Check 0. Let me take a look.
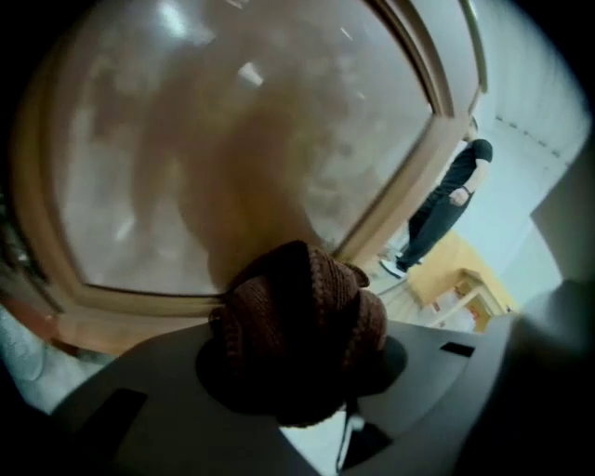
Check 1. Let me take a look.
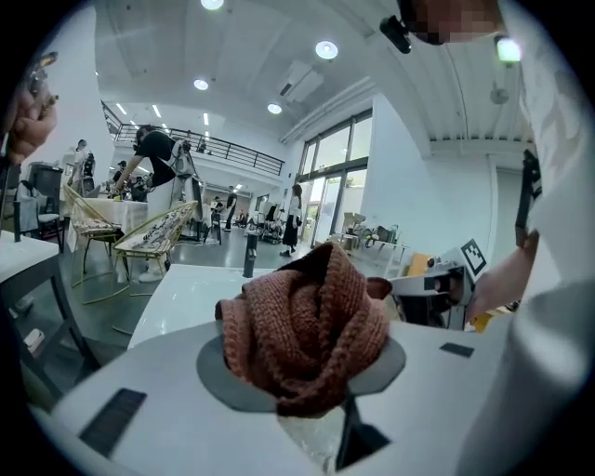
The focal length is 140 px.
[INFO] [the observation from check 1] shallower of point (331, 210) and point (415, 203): point (415, 203)
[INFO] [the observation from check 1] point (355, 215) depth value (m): 2.436
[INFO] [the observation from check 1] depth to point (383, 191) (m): 2.375
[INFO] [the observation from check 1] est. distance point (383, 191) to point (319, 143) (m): 3.479
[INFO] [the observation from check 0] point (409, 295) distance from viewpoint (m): 1.204
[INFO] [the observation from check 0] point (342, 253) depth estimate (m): 0.116
